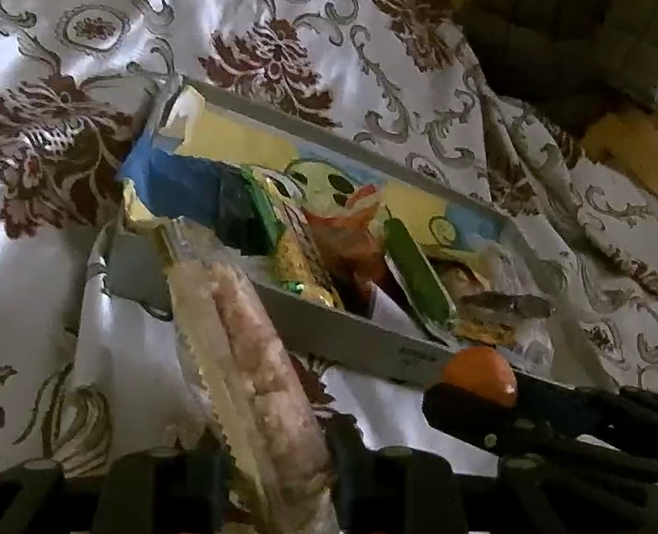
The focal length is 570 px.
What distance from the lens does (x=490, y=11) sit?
91.3 centimetres

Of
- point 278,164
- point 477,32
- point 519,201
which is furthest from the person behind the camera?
point 477,32

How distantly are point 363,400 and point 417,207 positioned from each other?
0.857 feet

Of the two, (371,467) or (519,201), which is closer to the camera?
(371,467)

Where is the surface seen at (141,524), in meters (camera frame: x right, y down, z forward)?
(-0.027, 0.037, 0.073)

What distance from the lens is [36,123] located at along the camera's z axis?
0.278 metres

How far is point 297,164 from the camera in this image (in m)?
0.475

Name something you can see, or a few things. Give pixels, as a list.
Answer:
- clear rice-cracker packet (254, 366)

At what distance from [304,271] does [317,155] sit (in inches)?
8.59

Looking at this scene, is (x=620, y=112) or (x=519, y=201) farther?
(x=620, y=112)

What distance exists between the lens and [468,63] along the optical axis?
2.875 feet

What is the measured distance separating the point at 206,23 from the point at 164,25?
56 millimetres

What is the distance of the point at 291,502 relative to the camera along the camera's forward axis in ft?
0.397

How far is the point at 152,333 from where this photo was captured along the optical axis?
9.91 inches

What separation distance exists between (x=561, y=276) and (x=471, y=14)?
0.614 m

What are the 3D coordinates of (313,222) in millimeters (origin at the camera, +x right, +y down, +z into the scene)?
(-10, -30, 384)

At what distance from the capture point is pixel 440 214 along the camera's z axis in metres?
0.533

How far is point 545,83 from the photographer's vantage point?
854 millimetres
